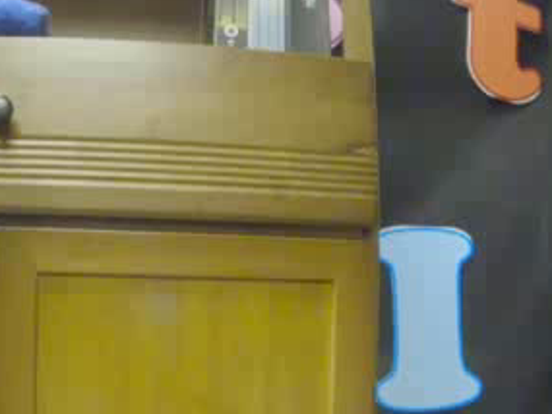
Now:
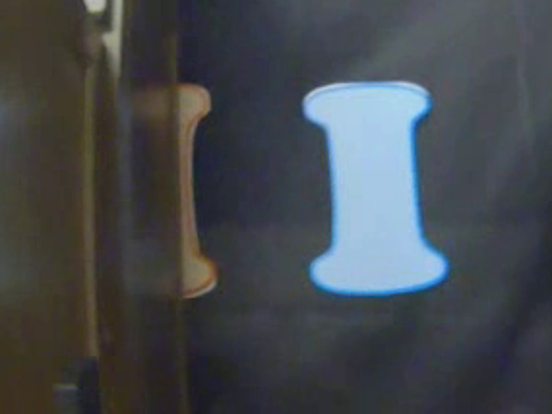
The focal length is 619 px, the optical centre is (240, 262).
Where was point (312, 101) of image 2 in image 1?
[381, 241]
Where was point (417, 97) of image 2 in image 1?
[463, 242]
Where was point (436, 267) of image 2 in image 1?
[473, 388]
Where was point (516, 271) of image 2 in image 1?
[527, 387]
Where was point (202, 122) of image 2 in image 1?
hidden
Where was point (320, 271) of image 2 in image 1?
[380, 390]
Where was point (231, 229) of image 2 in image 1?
hidden
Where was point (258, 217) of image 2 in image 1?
hidden
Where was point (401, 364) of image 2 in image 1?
out of view
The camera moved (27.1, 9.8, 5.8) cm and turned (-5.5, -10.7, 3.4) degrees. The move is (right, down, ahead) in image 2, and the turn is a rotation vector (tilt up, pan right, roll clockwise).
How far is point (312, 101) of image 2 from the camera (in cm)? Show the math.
Same point in image 1: (381, 241)
Lens distortion: too large to triangulate
Estimated depth ≈ 77.2 cm
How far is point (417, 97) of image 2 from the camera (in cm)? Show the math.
Same point in image 1: (463, 242)
Lens distortion: too large to triangulate
Estimated depth ≈ 77.3 cm
